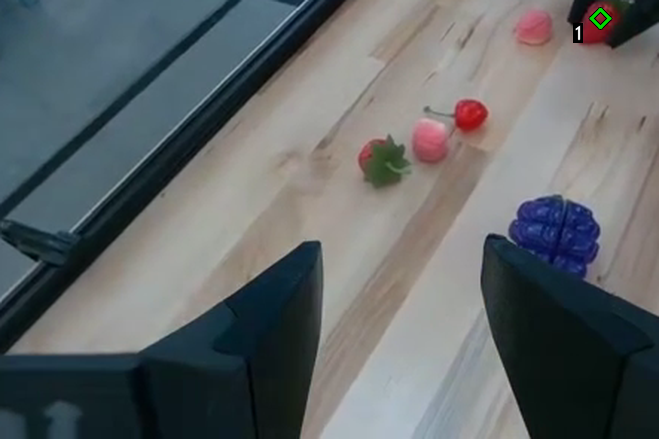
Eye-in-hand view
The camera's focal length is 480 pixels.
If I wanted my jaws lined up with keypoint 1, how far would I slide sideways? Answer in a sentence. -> For the fingers to line up with keypoint 1, the hand should shift 18.9 cm to the right.
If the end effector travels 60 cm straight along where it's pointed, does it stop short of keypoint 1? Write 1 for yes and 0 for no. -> 0
